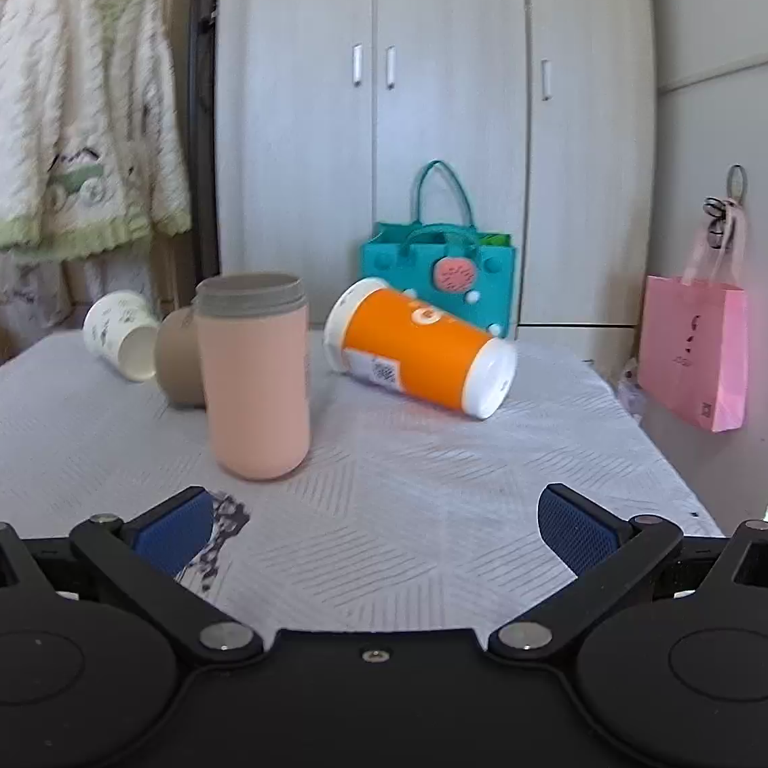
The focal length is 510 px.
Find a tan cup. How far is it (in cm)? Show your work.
Position in the image: (177, 357)
Edges: (172, 313), (182, 409)
Apparent size = sqrt((182 - 172)^2 + (409 - 313)^2) = 97 px
Actual size ≈ 7.2 cm
Distance from the camera = focal length * actual size / apparent size = 510 * 7.2 / 97 = 37.9 cm
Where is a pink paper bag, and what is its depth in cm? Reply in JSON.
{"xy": [696, 355], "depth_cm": 82.5}
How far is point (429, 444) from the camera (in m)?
0.341
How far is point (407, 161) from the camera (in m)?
1.038
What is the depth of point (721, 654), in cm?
4.5
